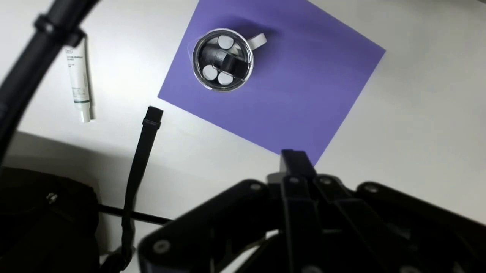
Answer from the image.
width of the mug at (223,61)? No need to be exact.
The mug at (223,61) is roughly 3 in across.
